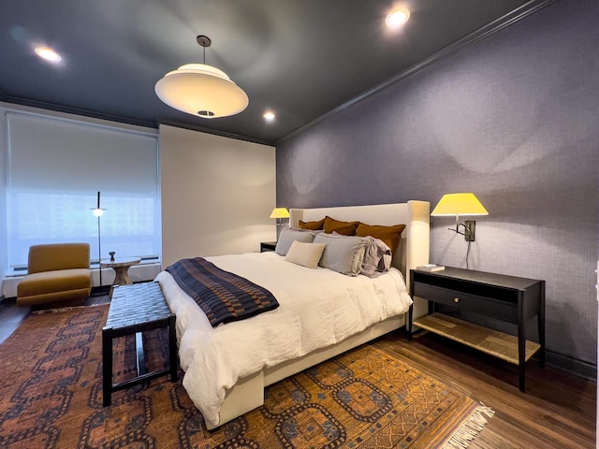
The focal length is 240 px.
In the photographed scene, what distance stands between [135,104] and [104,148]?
3.56 feet

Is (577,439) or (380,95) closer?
(577,439)

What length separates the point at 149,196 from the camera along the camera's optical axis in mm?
4312

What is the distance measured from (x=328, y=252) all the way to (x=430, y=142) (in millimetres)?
1549

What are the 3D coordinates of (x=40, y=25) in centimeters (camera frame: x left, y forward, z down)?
(216, 203, -166)

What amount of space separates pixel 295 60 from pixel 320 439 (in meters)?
3.08

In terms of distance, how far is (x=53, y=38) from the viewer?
2.17 metres

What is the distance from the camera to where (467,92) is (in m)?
2.23

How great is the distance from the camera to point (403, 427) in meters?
1.33

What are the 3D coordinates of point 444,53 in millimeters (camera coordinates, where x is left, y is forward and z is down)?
(-1389, 2332, -1641)

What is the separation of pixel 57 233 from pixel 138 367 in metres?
3.24

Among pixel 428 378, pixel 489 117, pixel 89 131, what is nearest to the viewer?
pixel 428 378

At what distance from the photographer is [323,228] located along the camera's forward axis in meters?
3.40

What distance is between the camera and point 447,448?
121 centimetres

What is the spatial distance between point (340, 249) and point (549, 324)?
5.52 ft

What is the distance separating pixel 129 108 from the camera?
3.60 meters

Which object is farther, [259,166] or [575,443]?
[259,166]

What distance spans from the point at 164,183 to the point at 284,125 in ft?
7.21

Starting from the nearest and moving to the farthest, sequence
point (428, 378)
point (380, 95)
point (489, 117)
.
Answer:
point (428, 378) < point (489, 117) < point (380, 95)

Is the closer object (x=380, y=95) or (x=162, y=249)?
(x=380, y=95)

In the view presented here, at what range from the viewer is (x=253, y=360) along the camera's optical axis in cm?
135

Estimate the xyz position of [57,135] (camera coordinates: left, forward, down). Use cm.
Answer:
(363, 364, -134)

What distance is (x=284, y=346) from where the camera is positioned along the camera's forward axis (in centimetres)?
149
